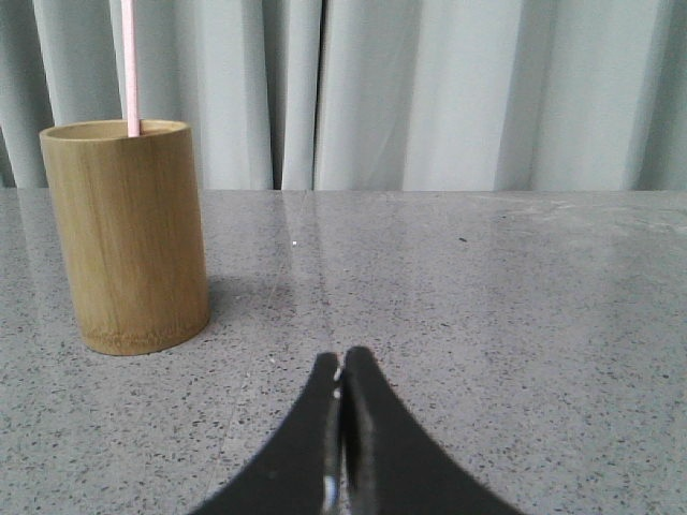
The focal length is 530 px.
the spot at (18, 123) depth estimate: 67.9 cm.
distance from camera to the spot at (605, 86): 64.8 cm.
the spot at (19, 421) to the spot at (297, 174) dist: 47.3 cm.
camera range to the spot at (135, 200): 28.5 cm.
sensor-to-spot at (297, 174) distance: 68.7 cm.
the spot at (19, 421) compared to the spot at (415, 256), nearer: The spot at (19, 421).
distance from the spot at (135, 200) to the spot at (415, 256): 25.8 cm.
